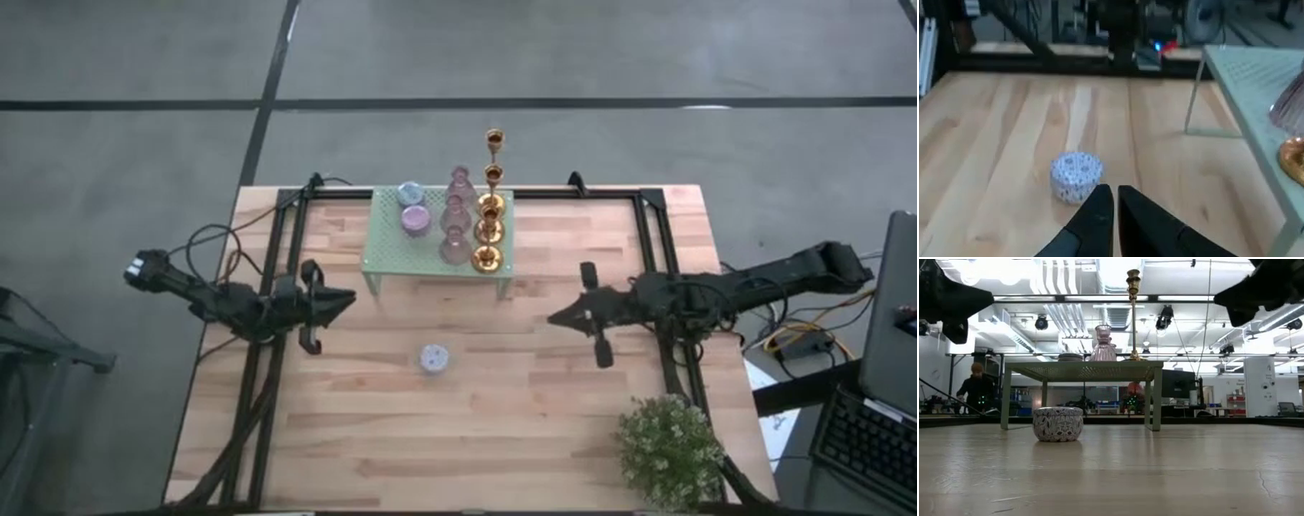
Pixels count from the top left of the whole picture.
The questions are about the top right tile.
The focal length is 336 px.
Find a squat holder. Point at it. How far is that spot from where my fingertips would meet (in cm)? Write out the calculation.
Where the fingertips would meet: pixel (1122, 203), depth ≈ 10.9 cm
Squat holder: pixel (1075, 177), depth ≈ 36.4 cm
Ahead = object depth - fingertip depth = 36.4 - 10.9 = 25.5 cm
Right of the fingertips ≈ -2.6 cm
Down from the fingertips ≈ 1.5 cm
Total distance = sqrt(ahead^2 + right^2 + down^2) = sqrt(25.5^2 + (-2.6)^2 + 1.5^2) = 25.7 cm
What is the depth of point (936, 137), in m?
0.489
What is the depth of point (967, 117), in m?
0.538
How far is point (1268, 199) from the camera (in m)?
0.399
